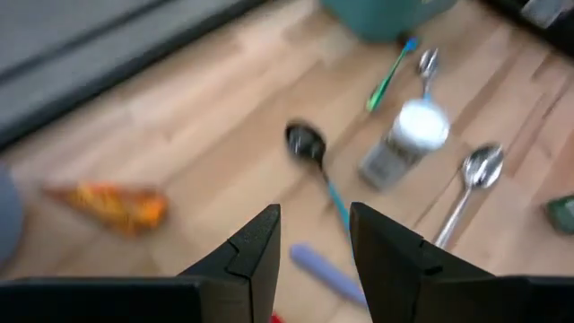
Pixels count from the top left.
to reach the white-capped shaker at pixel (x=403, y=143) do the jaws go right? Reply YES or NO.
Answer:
YES.
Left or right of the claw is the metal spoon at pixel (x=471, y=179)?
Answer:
Right.
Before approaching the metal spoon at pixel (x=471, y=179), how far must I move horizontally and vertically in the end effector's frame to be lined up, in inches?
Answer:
8 inches right / 3 inches down.
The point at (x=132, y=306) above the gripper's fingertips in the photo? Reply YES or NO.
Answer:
NO.
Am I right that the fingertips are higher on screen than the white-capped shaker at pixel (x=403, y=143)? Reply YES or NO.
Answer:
NO.
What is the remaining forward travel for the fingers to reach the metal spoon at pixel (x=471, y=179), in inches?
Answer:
About 9 inches.
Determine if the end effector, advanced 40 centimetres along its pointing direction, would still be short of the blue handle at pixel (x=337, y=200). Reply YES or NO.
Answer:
NO.
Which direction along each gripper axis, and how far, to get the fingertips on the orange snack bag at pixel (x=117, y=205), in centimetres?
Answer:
14 centimetres left / 5 centimetres down / 9 centimetres forward.
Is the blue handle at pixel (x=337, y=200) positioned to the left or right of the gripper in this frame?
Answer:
Right.
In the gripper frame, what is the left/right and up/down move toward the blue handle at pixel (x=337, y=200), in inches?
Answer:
2 inches right / 4 inches down.
